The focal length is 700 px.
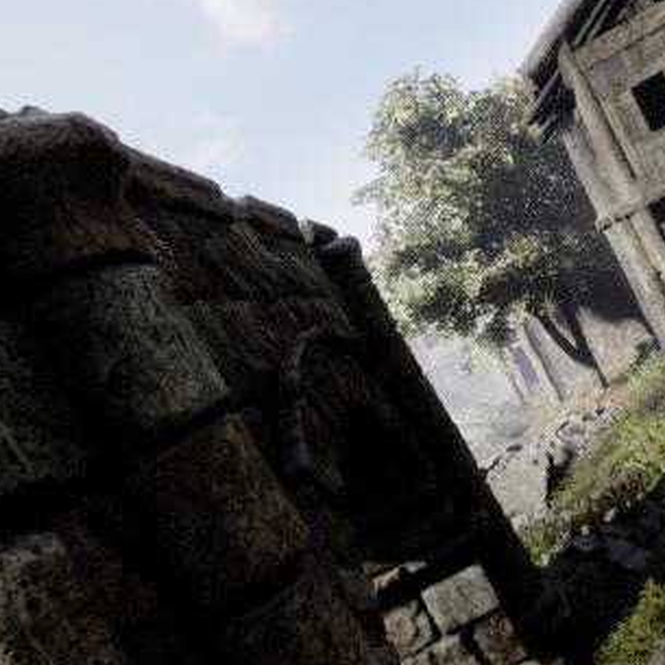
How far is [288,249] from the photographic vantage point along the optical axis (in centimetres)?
661

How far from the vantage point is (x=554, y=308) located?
1201 inches

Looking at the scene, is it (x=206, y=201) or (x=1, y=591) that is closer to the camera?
(x=1, y=591)

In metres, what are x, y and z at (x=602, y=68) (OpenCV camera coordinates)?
(5.07, -4.96, 12.14)

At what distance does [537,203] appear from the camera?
2425cm

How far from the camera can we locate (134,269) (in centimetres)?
270

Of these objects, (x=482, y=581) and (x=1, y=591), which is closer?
(x=1, y=591)

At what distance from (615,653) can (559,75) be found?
37.5 ft

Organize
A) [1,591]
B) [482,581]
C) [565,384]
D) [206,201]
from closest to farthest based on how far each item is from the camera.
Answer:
[1,591] → [206,201] → [482,581] → [565,384]

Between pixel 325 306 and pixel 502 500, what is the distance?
1147 cm

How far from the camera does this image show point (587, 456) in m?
16.7

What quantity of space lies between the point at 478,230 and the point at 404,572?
1857 cm

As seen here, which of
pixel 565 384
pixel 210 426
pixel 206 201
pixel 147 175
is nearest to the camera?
pixel 210 426

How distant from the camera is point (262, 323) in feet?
15.7

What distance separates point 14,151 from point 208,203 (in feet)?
7.91

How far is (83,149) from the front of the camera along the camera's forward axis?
105 inches

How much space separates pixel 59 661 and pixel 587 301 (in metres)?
30.7

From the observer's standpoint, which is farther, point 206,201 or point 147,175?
point 206,201

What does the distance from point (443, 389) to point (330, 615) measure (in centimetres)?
6176

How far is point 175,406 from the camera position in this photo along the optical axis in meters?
2.59

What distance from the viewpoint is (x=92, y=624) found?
80.5 inches

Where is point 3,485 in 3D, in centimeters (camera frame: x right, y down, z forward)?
(-84, 40, 208)

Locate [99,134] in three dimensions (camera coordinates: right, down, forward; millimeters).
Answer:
(-824, -740, 2767)
